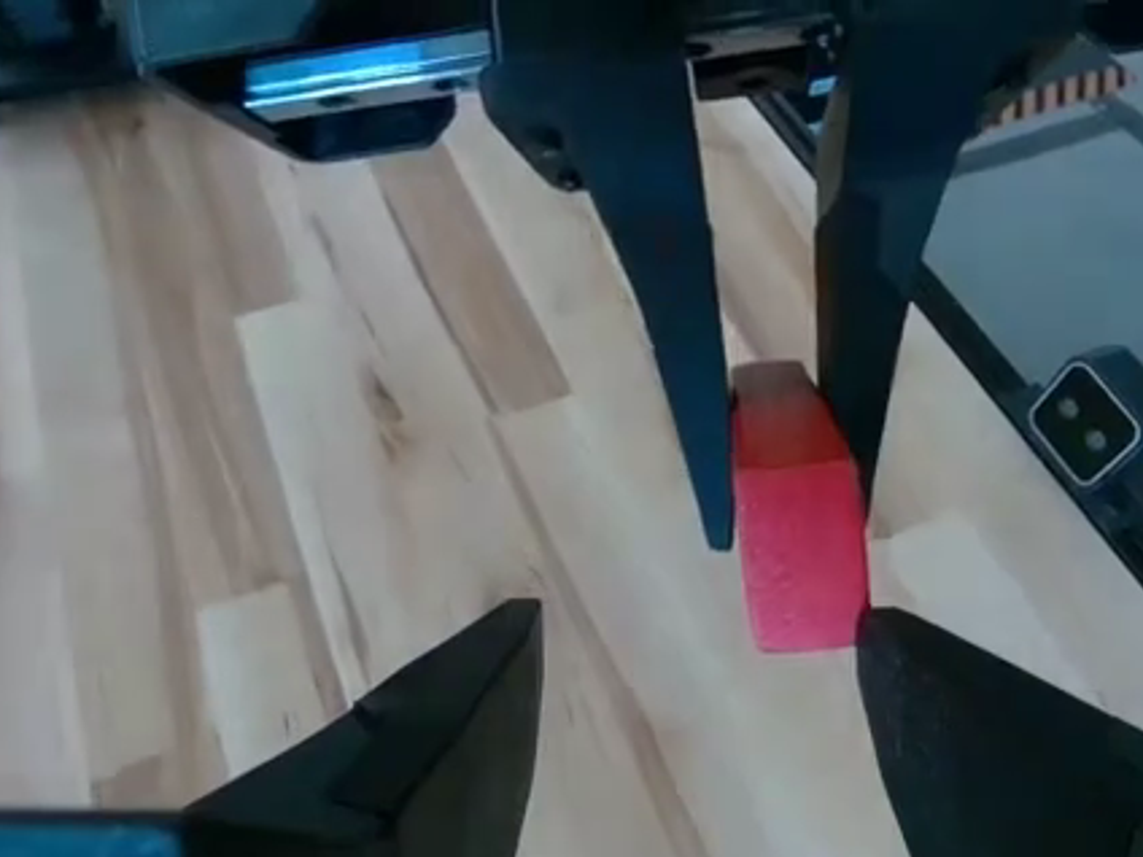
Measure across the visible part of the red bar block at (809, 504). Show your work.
True span ≈ 1.6 cm
Edge pixels: (738, 510), (862, 501)
Apparent span = √((862 - 738)² + (510 - 501)²) = 124 px
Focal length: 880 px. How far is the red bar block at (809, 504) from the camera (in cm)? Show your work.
Depth = focal length × true span / apparent span = 880 × 1.6 / 124 = 11.4 cm
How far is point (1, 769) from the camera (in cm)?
30.1
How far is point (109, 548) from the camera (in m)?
0.35
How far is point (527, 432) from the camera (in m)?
0.39
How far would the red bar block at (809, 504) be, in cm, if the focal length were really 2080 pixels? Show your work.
Depth = focal length × true span / apparent span = 2080 × 1.6 / 124 = 26.8 cm
